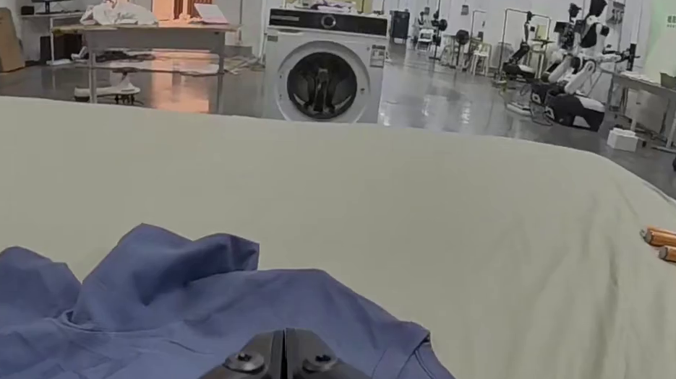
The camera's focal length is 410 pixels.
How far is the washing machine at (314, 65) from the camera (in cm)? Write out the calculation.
Real size ≈ 58.5 cm
Edge pixels: (264, 61), (383, 71)
Size in pixels = √((383 - 264)² + (71 - 61)²) = 119 px
Distance = focal length × real size / size in pixels = 410 × 58.5 / 119 = 201.6 cm
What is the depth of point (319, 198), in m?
0.572
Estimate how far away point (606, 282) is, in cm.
38.3
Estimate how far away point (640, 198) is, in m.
0.651
